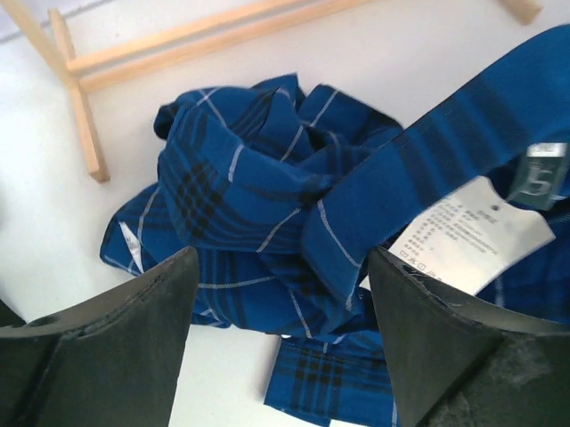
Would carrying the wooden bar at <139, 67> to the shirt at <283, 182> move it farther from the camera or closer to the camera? closer
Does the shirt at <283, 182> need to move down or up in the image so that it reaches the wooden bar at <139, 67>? up
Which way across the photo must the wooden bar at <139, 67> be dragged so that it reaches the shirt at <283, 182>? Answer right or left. right
